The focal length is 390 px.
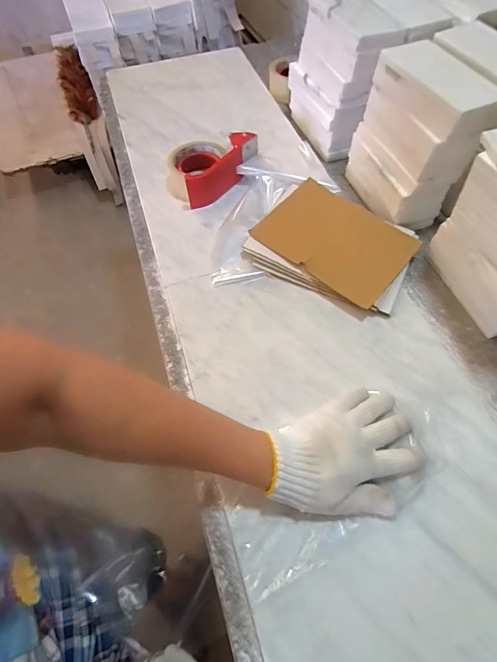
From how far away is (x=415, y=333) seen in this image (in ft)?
1.617

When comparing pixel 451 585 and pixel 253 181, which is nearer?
pixel 451 585

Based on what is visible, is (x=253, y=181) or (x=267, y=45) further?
(x=267, y=45)

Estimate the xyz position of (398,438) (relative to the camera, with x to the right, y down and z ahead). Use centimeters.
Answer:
(16.3, 11.5, 42.4)

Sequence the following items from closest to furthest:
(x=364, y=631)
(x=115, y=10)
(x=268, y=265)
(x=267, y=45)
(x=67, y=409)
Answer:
(x=67, y=409) → (x=364, y=631) → (x=268, y=265) → (x=267, y=45) → (x=115, y=10)

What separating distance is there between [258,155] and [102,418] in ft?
1.676

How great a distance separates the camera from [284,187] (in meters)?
0.606

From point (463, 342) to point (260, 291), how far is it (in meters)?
0.271

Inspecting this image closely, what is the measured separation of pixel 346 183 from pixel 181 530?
71.3 centimetres

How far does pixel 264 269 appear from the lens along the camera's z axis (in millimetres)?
537

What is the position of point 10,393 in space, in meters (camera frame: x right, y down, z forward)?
(-0.160, 0.041, 0.266)

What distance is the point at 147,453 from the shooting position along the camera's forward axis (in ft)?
1.054

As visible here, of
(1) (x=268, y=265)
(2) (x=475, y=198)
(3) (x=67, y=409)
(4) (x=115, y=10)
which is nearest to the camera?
(3) (x=67, y=409)

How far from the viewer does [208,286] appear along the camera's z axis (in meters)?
0.530

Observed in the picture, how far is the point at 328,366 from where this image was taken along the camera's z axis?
1.536ft

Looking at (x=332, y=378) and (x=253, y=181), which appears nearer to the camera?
(x=332, y=378)

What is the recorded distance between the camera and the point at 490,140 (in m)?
0.389

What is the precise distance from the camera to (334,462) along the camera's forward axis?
0.368m

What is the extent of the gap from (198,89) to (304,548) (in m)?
0.838

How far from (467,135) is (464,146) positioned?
0.050 feet

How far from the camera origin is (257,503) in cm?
39.5

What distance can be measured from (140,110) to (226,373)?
0.581m

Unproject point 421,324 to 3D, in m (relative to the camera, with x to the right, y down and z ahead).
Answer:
(0.226, -0.011, 0.504)
